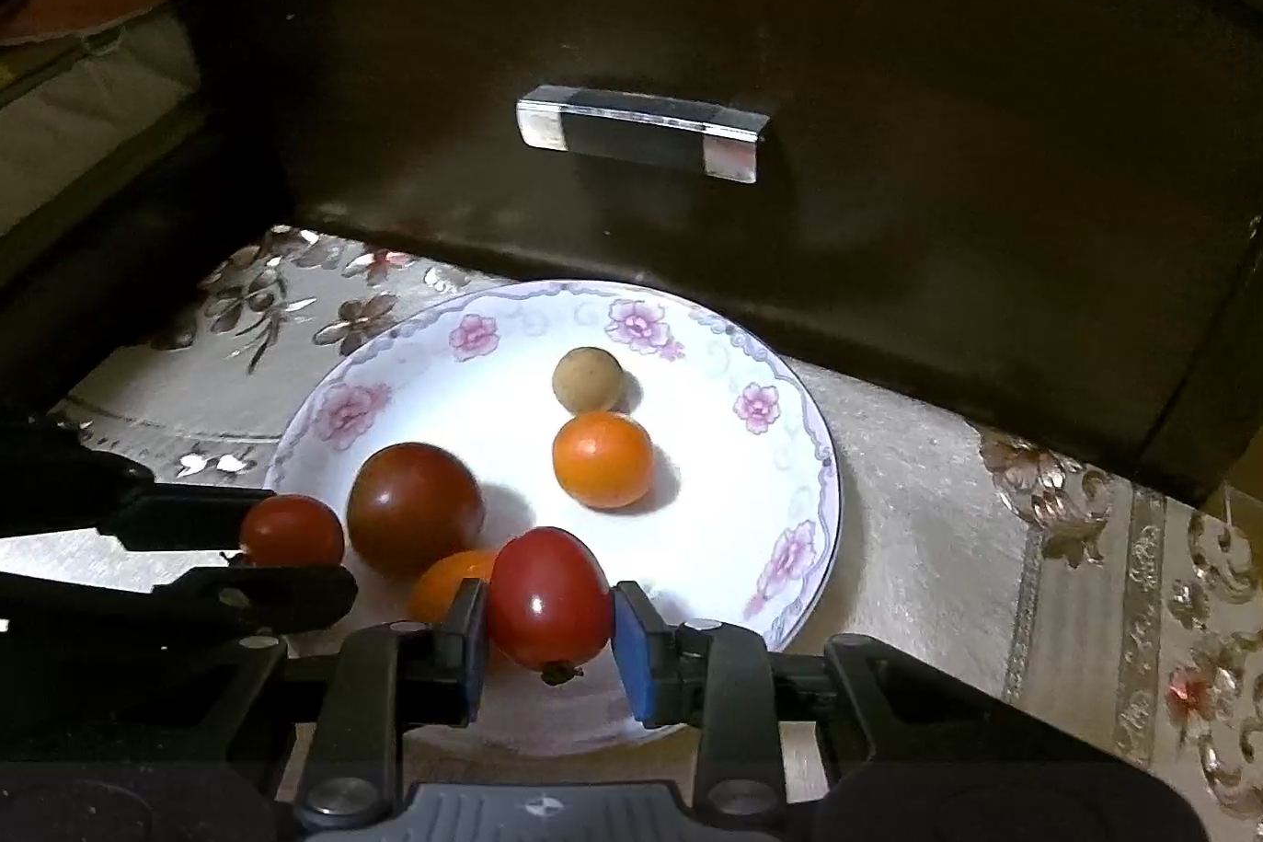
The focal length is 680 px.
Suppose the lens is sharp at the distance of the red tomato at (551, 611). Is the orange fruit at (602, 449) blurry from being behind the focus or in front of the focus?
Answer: Behind the focus
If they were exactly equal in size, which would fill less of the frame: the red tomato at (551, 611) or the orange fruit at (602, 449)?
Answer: The orange fruit
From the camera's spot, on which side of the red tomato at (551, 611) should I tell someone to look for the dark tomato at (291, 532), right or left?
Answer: Left
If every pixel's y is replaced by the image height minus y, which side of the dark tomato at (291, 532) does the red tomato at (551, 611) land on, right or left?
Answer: Right
